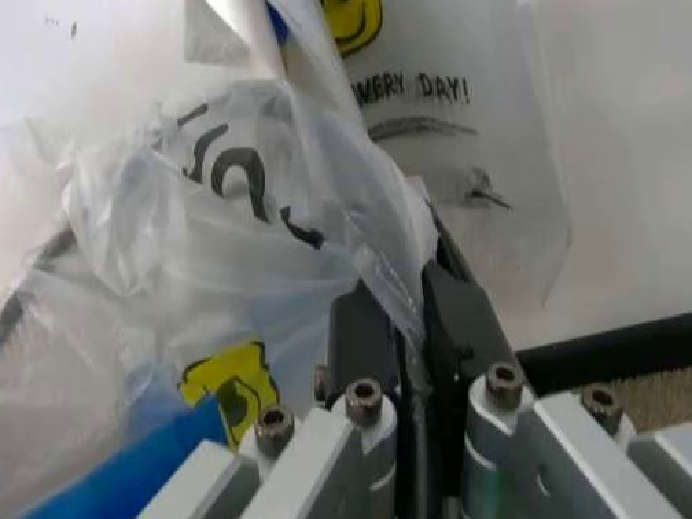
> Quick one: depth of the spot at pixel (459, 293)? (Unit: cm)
~11.6 cm
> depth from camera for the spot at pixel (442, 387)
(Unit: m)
~0.103 m
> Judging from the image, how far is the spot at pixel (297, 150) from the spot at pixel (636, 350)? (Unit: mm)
~431 mm
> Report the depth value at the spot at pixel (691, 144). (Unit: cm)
~34.3 cm
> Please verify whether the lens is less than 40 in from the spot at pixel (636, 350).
yep
